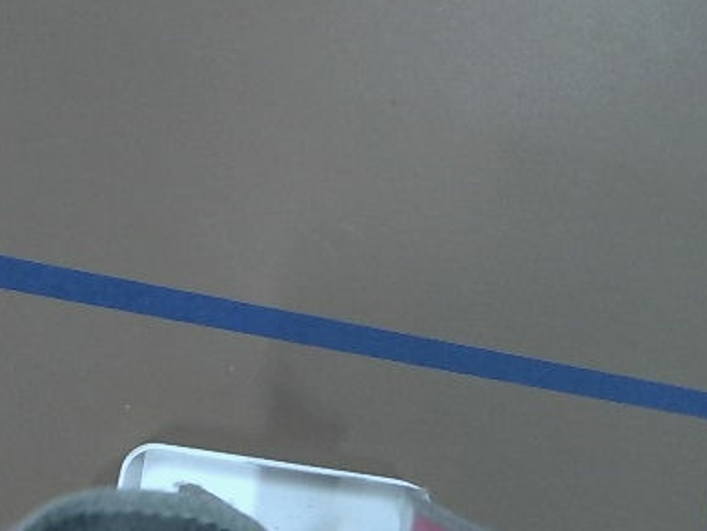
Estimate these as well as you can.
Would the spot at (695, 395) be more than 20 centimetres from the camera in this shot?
Yes.
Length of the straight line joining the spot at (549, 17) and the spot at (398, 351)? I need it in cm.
Best guess: 13.0 centimetres.
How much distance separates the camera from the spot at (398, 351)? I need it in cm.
Roughly 29.1 centimetres.
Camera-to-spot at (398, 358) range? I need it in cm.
29.1 centimetres from the camera.
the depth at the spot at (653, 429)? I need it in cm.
That's 32.4 centimetres.
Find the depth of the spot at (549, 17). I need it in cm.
31.4 centimetres.
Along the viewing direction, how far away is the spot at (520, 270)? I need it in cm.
The camera is 30.7 centimetres from the spot at (520, 270).
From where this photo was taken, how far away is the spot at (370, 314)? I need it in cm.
Its depth is about 28.8 centimetres.
